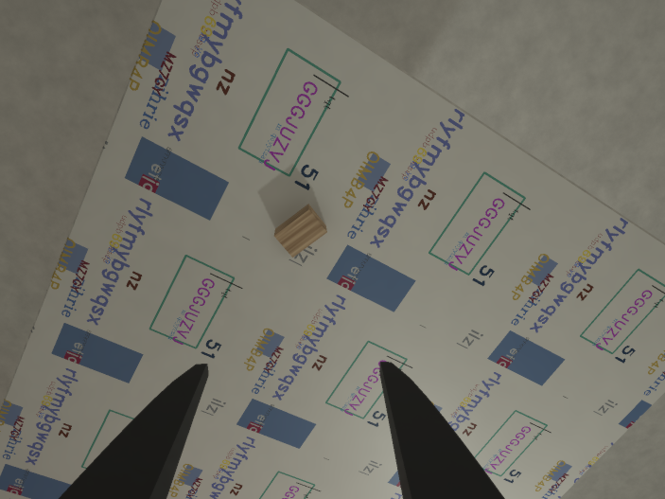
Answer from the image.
In the comparison between the block @ (300, 230) and the point at (580, 294), the closer to the camera is the block @ (300, 230).
The 3D distance between the block @ (300, 230) and the point at (124, 246) comes to 16.9 cm.
As the crow flies, the point at (273, 414) to the point at (91, 109) is 92.8 cm.
The distance from the camera to the point at (90, 205) is 37.5 cm.
